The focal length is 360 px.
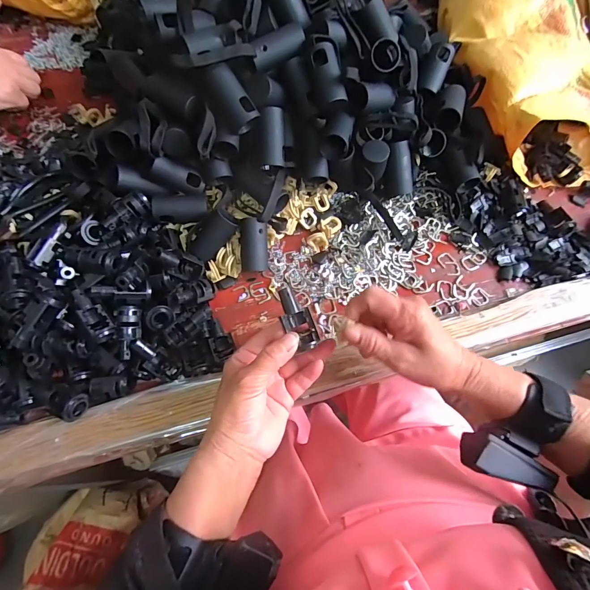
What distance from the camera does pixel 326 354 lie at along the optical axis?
310 millimetres

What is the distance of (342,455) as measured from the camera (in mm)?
350

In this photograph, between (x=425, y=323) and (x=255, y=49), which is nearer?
(x=425, y=323)

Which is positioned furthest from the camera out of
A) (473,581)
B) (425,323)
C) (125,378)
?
(125,378)

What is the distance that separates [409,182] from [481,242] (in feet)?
0.385

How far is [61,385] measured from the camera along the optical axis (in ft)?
1.134

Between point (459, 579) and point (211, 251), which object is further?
point (211, 251)

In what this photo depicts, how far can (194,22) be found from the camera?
0.380 m

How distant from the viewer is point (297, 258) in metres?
0.439

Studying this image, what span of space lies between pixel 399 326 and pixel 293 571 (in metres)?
0.192

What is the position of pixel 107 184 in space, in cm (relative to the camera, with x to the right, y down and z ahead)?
(-21.2, -12.5, 40.3)

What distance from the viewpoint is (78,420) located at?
341 millimetres

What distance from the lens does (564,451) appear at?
0.276 meters

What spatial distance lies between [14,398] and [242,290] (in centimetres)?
24.3

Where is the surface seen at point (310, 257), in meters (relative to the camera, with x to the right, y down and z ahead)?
(0.019, -0.046, 0.440)

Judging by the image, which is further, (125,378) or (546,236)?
(546,236)

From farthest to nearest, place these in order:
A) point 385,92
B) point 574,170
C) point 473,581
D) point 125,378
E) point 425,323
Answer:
point 574,170 → point 385,92 → point 125,378 → point 425,323 → point 473,581

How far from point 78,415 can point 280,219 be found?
0.960ft

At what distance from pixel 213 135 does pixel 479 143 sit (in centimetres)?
31.1

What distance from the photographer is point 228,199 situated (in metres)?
0.435

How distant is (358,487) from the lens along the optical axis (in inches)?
12.04

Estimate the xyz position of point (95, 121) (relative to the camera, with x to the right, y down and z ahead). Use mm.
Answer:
(-286, -249, 513)

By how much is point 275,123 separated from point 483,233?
287 mm
